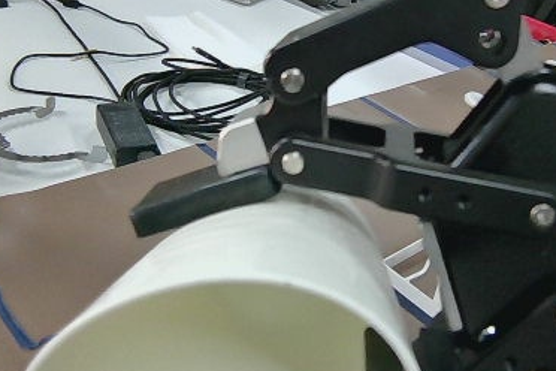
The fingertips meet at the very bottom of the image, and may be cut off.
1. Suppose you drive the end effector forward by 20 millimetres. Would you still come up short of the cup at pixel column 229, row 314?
yes
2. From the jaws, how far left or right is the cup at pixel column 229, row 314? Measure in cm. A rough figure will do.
5 to the left
